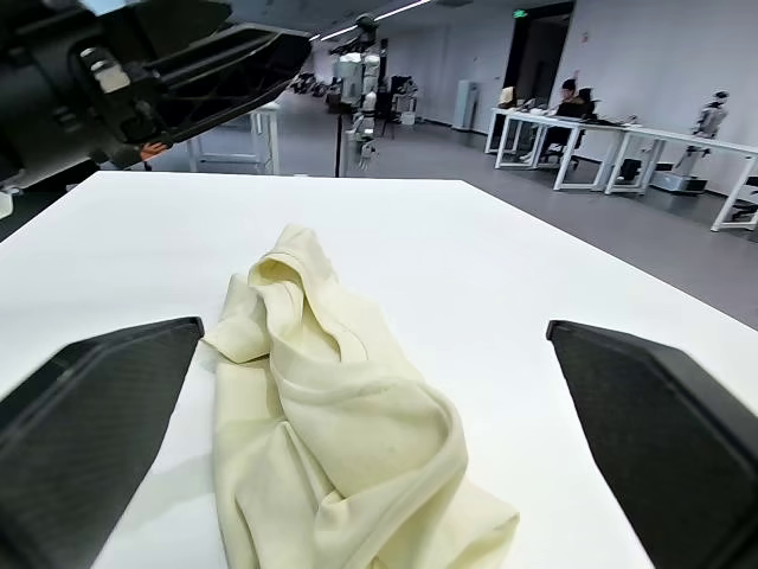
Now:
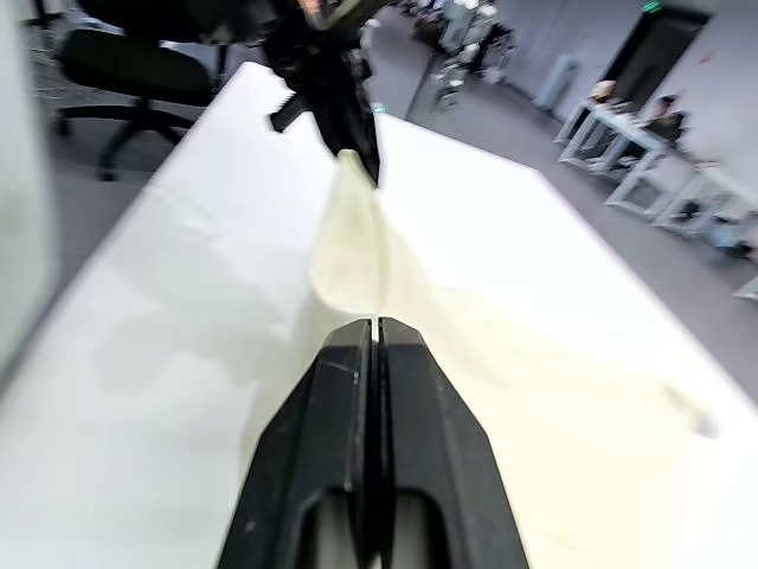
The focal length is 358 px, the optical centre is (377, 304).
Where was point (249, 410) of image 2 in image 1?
out of view
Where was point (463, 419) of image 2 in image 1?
on the gripper
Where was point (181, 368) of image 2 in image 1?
out of view
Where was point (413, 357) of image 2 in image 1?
on the gripper
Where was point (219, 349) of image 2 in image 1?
out of view
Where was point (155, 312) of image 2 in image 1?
out of view
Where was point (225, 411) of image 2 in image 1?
out of view
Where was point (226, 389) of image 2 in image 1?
out of view
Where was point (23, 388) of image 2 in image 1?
out of view
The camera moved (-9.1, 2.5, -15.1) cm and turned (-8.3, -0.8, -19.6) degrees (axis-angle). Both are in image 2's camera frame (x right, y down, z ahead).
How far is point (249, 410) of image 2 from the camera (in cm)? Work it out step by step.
In image 1: out of view, so can't triangulate
Depth ~ 22.3 cm
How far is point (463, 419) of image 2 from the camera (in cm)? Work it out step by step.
In image 1: it moves with the camera, so can't triangulate
Depth ~ 6.3 cm
